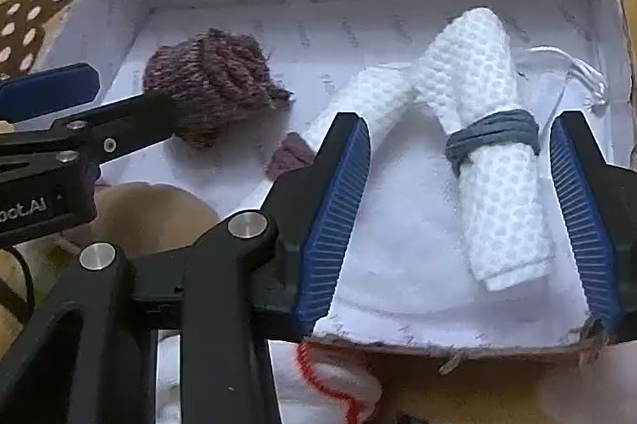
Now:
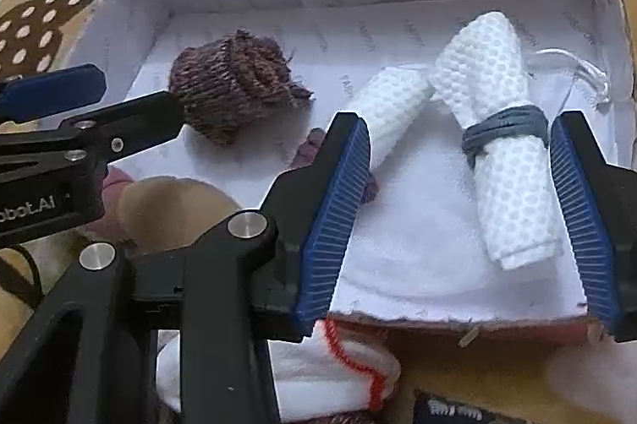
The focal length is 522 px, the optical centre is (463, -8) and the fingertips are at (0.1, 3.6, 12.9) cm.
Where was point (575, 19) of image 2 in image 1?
[571, 13]
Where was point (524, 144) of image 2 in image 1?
[511, 153]
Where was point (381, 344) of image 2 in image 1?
[359, 366]
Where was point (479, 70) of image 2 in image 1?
[464, 71]
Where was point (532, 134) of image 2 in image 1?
[520, 142]
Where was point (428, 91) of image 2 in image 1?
[410, 93]
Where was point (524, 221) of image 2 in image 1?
[511, 238]
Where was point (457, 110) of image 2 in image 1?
[441, 113]
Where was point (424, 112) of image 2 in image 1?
[407, 115]
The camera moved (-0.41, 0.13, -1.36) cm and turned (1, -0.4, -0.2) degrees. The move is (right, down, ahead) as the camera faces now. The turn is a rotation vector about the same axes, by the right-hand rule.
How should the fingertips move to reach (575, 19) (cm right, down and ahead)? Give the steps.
Match in image 1: (571, 13)
Lens distortion: small
Without the rotation = (571, 13) rotated by (-1, 0.4, 0.2) degrees = (575, 23)
Shift in y = 23 - 19 = 4 px, too small to triangulate
Estimated depth: about 24.4 cm
Right of the camera: about 5.4 cm
Down from the camera: about 1.3 cm
Offset = (right, down, depth) - fingertips = (5.4, 1.3, 24.4) - (0.1, 3.6, 12.9) = (5.3, -2.3, 11.5) cm
Is that point where the fingertips would close? no
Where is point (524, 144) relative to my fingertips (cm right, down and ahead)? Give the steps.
Match in image 1: (511, 153)
Lens distortion: small
Without the rotation = (511, 153) rotated by (-1, 0.4, 0.2) degrees = (514, 163)
Shift in y = 163 - 144 = 19 px
Pixels from centre = 163 - (-8) = 171 px
Depth = (focal length * move down - pixels from centre * move ahead) / shift = (522 * 0.13 - 171 * (-1.36)) / 19 = (67.86 - (-232.56)) / 19 = 300.42 / 19 = 15.8 cm
Right of the camera: about 1.9 cm
Down from the camera: about 4.8 cm
Offset = (right, down, depth) - fingertips = (1.9, 4.8, 15.8) - (0.1, 3.6, 12.9) = (1.8, 1.2, 2.9) cm
Is that point where the fingertips would close? no
